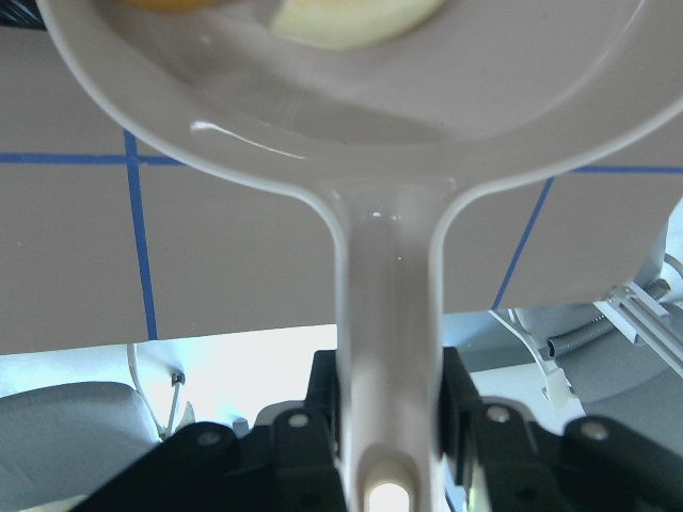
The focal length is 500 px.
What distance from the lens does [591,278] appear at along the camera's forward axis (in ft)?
2.585

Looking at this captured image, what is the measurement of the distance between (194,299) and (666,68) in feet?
1.733

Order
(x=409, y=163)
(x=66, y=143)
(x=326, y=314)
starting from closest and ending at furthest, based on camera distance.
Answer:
(x=409, y=163)
(x=66, y=143)
(x=326, y=314)

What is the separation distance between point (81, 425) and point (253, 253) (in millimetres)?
985

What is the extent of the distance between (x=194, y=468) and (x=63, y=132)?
0.440 m

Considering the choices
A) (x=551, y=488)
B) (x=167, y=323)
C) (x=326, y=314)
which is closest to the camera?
(x=551, y=488)

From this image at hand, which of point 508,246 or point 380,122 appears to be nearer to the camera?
point 380,122

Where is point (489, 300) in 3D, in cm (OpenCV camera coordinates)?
(20.8, 6.8, 74.5)

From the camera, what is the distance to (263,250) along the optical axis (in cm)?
57.3

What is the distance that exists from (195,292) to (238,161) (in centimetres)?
46.0

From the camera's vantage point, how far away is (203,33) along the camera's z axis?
0.177 m

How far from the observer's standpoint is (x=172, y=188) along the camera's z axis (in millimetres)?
499

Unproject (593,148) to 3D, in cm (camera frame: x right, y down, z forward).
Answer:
(6.8, -3.0, 13.9)

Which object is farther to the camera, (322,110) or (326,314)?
(326,314)

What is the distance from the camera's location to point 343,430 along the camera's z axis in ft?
0.449

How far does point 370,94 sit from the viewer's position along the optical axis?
0.181 m

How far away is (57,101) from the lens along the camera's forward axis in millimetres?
424

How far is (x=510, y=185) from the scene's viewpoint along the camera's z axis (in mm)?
142

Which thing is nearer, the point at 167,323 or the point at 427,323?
the point at 427,323

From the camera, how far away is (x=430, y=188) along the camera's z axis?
141mm

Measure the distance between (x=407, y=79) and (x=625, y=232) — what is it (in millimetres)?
687

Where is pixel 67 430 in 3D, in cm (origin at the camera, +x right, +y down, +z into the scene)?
(-71.0, 44.3, 125.0)

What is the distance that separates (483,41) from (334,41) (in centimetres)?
5.3
